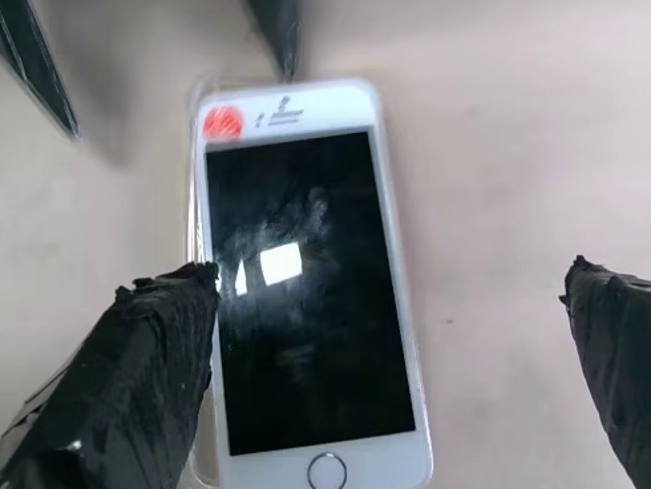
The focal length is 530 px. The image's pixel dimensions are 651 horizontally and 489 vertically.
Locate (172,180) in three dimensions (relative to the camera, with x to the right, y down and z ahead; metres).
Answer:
(-0.044, -0.019, 0.153)

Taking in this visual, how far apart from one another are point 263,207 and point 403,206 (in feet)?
0.14

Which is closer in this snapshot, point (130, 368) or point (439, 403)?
point (130, 368)

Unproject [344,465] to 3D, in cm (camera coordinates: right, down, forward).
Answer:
(0.5, 5.6, 13.2)

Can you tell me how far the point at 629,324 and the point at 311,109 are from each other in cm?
10.7

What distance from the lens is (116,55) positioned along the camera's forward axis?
0.16 metres

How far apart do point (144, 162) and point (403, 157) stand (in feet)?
0.25

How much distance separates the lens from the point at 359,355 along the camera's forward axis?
140mm

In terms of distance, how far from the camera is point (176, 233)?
151 millimetres

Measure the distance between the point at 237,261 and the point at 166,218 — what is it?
1.00 inches

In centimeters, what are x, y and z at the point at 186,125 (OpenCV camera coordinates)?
(-4.1, -3.5, 15.6)

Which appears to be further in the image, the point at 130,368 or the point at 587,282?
the point at 587,282

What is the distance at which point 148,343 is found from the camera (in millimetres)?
69

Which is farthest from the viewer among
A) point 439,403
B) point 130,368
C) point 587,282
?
point 439,403

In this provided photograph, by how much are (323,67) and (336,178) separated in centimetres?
3.6

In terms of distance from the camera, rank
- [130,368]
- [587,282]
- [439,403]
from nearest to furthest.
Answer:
[130,368] → [587,282] → [439,403]

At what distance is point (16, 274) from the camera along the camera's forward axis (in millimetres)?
147

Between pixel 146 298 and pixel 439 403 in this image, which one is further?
pixel 439 403

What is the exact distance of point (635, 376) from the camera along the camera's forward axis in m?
0.07

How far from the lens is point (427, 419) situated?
14.0cm

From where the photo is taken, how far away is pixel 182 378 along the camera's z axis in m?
0.08

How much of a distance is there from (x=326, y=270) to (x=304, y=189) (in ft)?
0.08

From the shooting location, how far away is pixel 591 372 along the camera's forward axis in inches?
3.49
